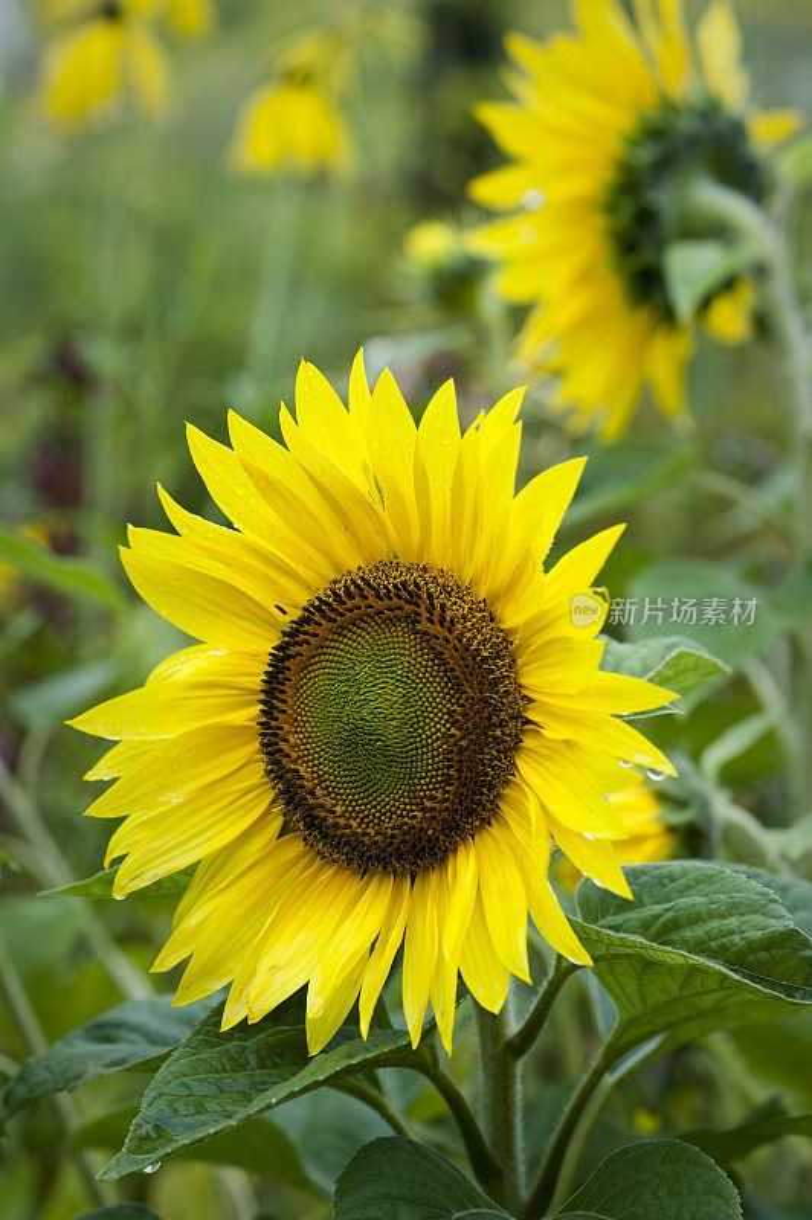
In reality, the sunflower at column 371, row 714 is 16.5 cm wide.
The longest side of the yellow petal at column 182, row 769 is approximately 4.6 cm.
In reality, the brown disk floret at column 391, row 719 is 6.4 cm wide.
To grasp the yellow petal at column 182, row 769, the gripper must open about 1.4 cm.
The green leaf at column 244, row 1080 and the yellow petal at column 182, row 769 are 8.4 cm apart.
